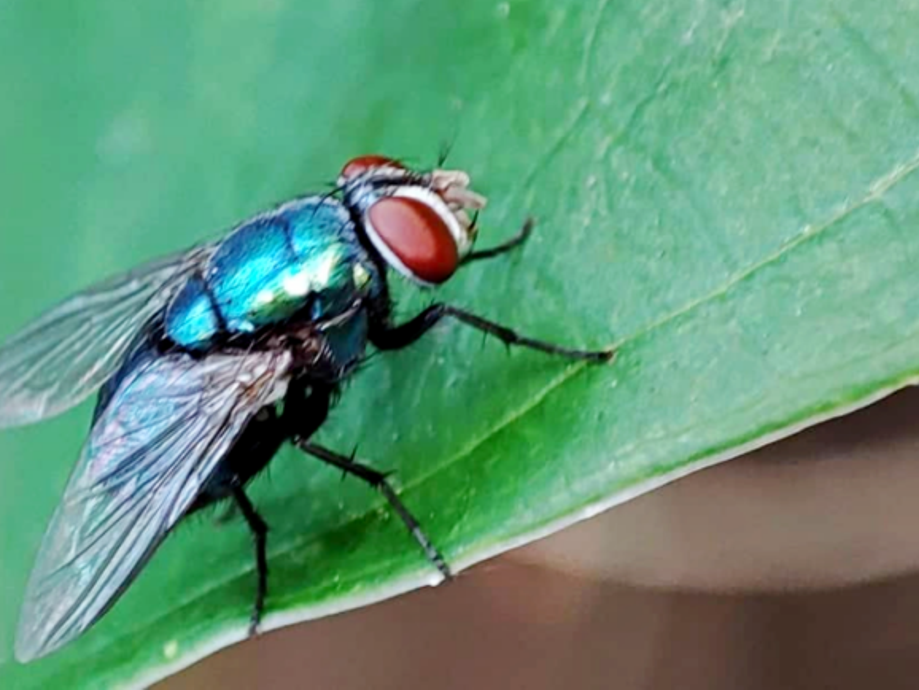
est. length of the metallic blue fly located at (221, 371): 0.4 in
